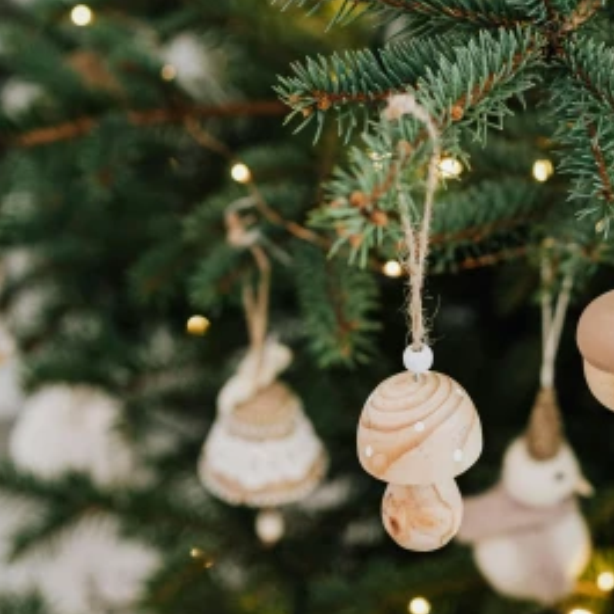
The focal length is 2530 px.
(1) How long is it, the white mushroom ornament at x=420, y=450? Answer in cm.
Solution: About 5.2 centimetres
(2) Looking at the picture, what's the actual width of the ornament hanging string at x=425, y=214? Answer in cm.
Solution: About 0.9 centimetres
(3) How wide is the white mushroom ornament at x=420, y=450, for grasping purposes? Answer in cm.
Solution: About 3.1 centimetres
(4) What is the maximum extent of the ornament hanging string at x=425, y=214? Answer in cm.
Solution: About 6.7 centimetres
